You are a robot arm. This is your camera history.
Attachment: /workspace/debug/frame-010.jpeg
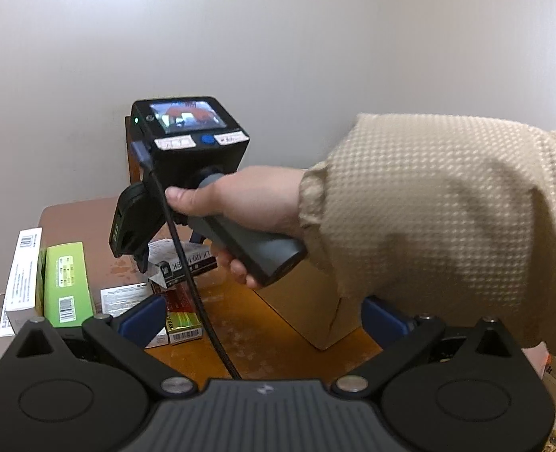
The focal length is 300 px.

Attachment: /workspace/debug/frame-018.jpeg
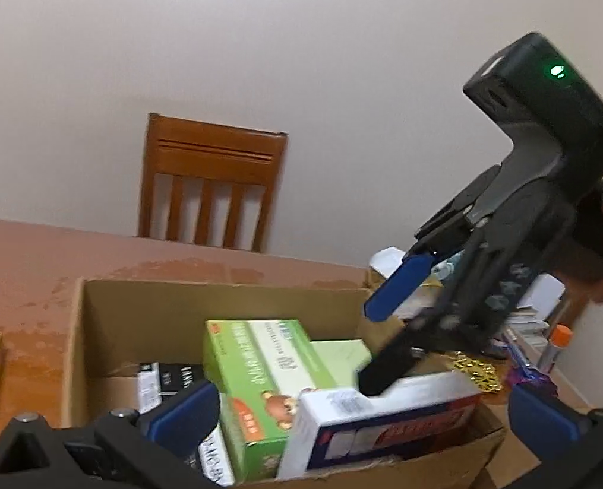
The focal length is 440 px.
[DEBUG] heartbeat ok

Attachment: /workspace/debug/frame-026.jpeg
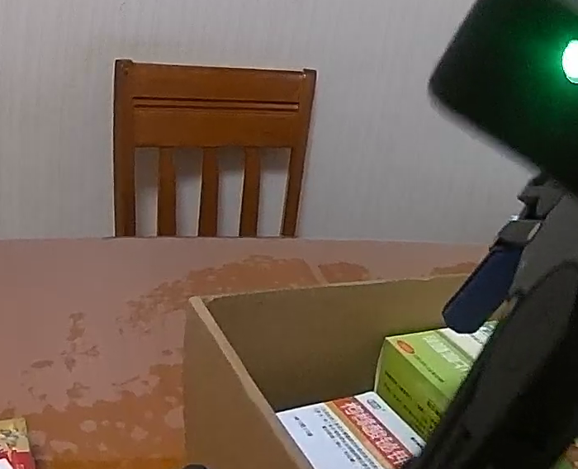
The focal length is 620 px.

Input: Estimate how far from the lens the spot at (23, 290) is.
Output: The depth is 50.9 cm.
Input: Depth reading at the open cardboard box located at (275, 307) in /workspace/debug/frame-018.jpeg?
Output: It's roughly 42.2 cm from the lens.
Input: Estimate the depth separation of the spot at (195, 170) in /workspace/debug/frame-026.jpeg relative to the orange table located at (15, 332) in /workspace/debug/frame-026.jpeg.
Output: 72.9 cm, approximately.
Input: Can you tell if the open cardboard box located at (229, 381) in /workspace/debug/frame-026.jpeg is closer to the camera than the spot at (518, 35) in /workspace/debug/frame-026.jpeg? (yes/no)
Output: No
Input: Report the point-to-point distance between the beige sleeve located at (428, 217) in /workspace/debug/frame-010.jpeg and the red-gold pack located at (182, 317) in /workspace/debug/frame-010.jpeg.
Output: Somewhere around 29.0 cm.
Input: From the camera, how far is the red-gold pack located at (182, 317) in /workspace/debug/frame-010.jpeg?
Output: Somewhere near 32.2 cm.
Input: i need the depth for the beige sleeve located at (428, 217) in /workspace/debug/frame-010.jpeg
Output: 11.4 cm.
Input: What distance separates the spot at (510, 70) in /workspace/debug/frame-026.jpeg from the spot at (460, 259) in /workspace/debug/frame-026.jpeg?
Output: Roughly 64.0 cm in a straight line.
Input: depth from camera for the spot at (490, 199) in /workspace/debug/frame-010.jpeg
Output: Depth: 9.9 cm.
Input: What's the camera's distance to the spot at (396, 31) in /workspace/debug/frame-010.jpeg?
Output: The camera is 131.4 cm from the spot at (396, 31) in /workspace/debug/frame-010.jpeg.
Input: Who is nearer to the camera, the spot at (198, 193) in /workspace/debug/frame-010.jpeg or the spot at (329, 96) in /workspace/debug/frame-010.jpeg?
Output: The spot at (198, 193) in /workspace/debug/frame-010.jpeg is closer to the camera.
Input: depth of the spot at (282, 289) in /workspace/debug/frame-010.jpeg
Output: Looks like 36.7 cm.
